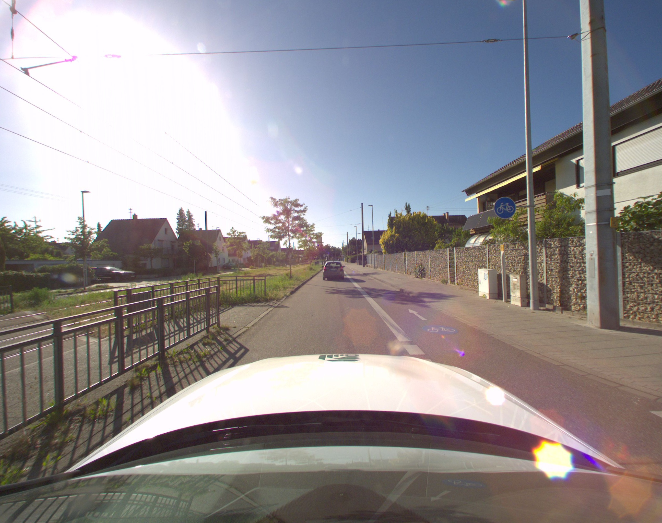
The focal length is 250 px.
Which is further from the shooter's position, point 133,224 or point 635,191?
point 133,224

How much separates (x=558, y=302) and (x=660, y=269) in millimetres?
2029

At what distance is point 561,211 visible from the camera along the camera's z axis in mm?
7000

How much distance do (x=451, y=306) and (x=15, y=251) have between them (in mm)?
46079

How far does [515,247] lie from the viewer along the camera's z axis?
809cm

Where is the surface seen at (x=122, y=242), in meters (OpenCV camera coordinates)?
(-32.83, -2.65, 38.22)

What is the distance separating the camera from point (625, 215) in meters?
6.58

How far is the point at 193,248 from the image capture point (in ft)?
113

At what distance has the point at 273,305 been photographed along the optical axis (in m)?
8.92

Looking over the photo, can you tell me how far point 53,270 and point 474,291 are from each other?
33097mm

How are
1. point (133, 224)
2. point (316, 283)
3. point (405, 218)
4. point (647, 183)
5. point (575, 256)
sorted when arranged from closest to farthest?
point (575, 256) < point (647, 183) < point (316, 283) < point (405, 218) < point (133, 224)

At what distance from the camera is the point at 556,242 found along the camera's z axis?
657 cm

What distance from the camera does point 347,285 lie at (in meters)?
15.3

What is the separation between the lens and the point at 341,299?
9.94 meters

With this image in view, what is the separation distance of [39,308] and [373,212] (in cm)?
3074

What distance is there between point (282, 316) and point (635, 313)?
802cm

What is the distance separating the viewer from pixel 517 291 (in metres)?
7.46

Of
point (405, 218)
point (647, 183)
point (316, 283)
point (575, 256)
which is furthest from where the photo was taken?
point (405, 218)

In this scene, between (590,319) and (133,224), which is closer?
(590,319)

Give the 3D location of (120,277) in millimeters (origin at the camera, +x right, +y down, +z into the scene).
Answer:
(-23172, 1848, 26658)

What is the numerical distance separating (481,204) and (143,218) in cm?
4853

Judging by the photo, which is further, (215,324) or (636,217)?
(636,217)

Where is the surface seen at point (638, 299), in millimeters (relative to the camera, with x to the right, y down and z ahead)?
(6230, 802, 5093)
